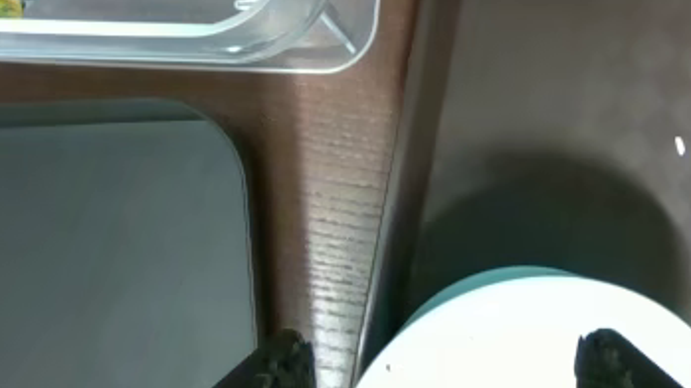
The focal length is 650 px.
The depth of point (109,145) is 22.8 cm.
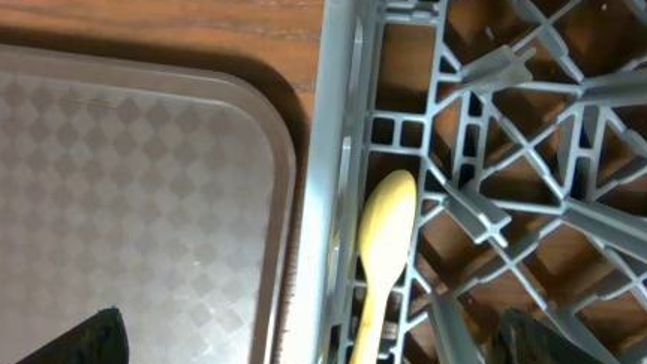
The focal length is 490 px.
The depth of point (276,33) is 24.7 cm.
